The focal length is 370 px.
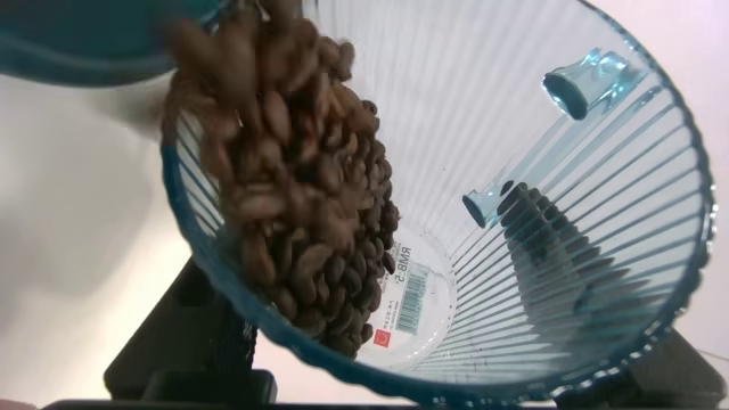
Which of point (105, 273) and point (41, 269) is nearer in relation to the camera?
point (41, 269)

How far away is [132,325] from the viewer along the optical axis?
10.45 inches

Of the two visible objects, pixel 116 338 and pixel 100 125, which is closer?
pixel 100 125

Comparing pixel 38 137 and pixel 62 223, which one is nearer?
pixel 38 137

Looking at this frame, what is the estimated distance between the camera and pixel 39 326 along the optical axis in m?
0.18

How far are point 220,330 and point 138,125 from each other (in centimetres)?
17.6

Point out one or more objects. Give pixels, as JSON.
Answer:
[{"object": "cup", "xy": [547, 148]}, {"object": "beans", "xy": [289, 205]}]

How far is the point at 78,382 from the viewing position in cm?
22.0

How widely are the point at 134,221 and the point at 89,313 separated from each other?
58mm

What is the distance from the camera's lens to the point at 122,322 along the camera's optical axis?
25.1 centimetres

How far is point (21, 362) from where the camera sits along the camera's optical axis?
0.565ft

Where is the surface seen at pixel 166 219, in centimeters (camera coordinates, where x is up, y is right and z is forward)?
(-0.7, -14.1, 26.7)

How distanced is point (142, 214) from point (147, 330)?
0.19 metres

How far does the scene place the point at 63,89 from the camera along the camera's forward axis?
0.492ft

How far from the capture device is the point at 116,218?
0.690 ft

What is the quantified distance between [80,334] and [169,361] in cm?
19.5

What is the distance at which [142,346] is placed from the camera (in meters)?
0.07

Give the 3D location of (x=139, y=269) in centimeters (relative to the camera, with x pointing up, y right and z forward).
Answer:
(-4.1, -15.2, 25.1)
